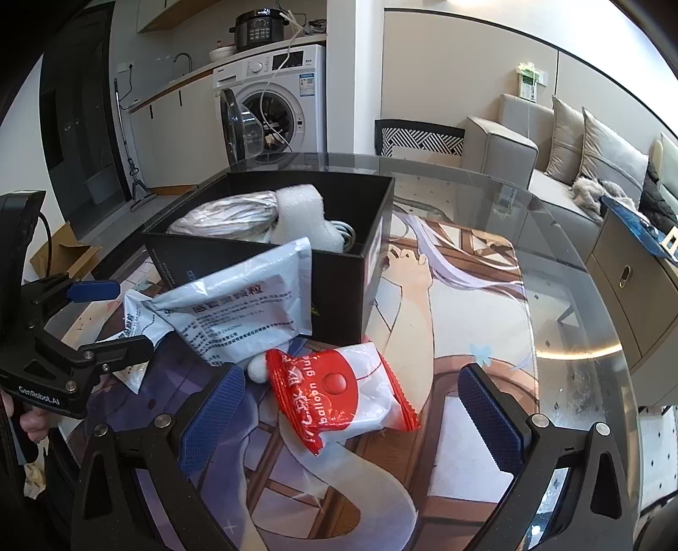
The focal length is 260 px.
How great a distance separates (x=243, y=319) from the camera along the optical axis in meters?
0.126

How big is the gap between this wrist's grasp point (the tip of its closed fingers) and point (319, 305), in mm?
39

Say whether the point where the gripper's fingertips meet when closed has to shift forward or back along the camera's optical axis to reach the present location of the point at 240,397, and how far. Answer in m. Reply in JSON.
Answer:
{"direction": "back", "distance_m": 0.031}

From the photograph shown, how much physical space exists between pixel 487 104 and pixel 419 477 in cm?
166.3

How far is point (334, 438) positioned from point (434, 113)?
64.64 inches

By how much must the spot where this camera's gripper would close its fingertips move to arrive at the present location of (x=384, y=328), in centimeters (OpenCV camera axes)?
(2.1, -1.2, 5.1)

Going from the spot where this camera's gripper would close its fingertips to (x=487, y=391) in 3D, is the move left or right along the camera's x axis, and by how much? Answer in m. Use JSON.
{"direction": "right", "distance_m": 0.050}

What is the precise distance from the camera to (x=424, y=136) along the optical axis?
1.307 metres

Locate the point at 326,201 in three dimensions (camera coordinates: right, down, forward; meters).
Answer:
(-0.022, -0.082, 0.221)

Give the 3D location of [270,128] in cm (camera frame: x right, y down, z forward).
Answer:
(-38.6, -78.8, 101.4)

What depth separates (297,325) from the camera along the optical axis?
14.7 cm

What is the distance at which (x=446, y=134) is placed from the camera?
125.2 cm

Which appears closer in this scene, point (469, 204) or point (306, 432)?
point (306, 432)

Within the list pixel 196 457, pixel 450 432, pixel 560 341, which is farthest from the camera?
pixel 560 341

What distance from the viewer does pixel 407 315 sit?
189 millimetres

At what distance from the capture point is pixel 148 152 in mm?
1366

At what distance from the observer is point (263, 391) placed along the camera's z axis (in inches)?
5.70

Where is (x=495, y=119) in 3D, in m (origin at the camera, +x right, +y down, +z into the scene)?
(0.827, -1.001, 1.073)

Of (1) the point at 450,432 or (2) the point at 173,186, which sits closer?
(1) the point at 450,432

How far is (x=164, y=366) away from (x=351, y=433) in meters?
0.144

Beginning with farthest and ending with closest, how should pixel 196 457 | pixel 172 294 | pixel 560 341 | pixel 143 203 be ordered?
pixel 143 203, pixel 560 341, pixel 172 294, pixel 196 457

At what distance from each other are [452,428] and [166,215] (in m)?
0.260

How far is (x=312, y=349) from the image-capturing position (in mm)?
168

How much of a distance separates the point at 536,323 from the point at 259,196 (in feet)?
0.814

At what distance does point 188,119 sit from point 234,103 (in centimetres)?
84.7

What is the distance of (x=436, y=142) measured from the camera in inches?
51.68
